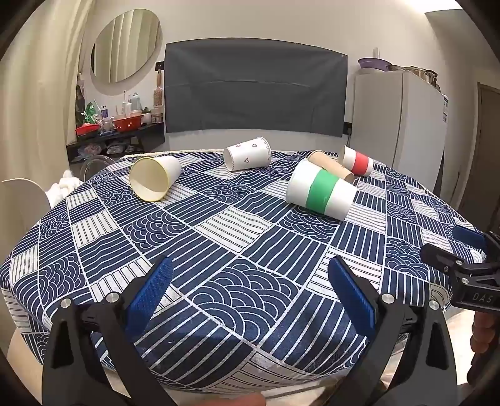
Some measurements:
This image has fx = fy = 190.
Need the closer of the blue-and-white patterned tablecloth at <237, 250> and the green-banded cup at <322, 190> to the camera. The blue-and-white patterned tablecloth.
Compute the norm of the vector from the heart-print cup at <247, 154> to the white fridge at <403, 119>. 83.7 cm.
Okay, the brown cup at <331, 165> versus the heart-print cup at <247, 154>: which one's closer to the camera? The brown cup.
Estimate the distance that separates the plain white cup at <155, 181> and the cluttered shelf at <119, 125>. 75.9 cm.
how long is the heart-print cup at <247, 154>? 10.7 cm.
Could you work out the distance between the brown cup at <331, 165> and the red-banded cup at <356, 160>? 16.2 cm.
